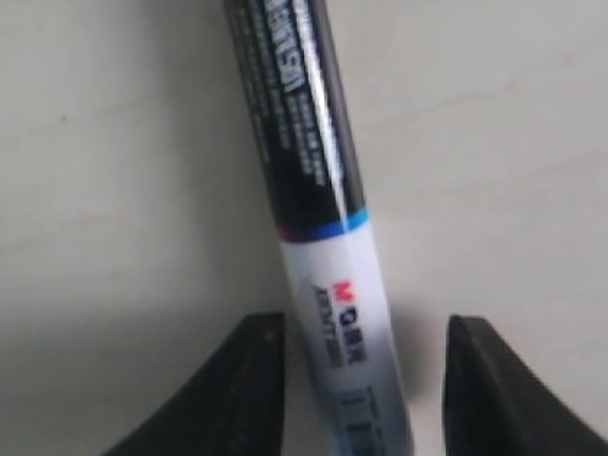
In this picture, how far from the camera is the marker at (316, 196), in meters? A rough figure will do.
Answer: I'd say 0.11 m.
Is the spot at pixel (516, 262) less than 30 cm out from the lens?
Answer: Yep
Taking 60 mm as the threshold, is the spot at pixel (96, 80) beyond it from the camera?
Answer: Yep
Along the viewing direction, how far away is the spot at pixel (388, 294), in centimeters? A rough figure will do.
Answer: Around 12 cm.
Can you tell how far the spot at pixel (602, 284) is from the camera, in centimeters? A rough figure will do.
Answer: The depth is 12 cm.
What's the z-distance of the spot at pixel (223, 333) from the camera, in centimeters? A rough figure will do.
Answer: The spot at pixel (223, 333) sits about 13 cm away.
